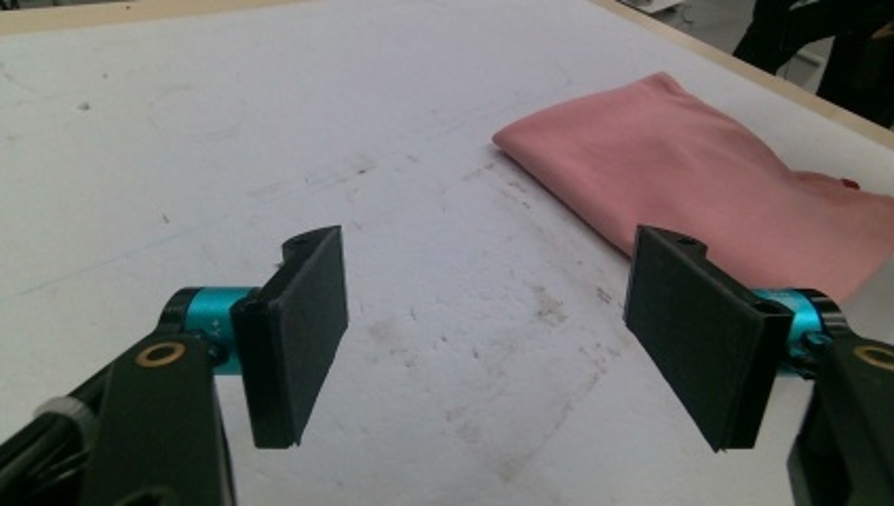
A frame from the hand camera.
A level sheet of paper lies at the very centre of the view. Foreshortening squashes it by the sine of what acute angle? 46°
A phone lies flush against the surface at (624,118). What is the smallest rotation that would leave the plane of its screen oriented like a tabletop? 16°
